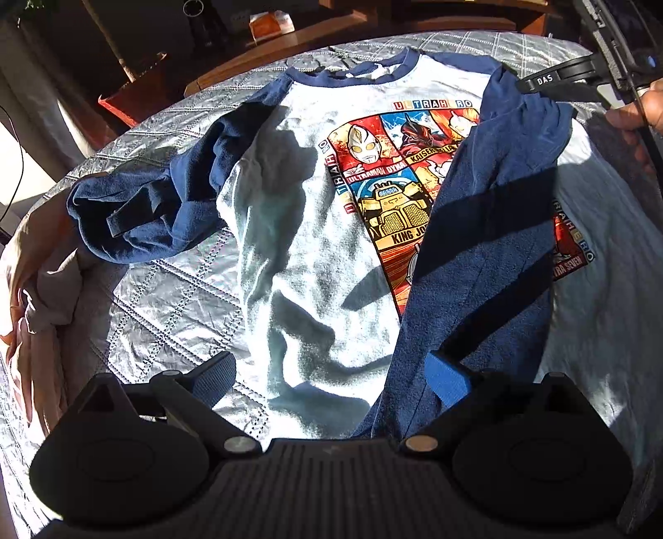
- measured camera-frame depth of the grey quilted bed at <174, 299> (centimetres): 21.9
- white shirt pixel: <298, 232>
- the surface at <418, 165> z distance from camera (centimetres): 22.9
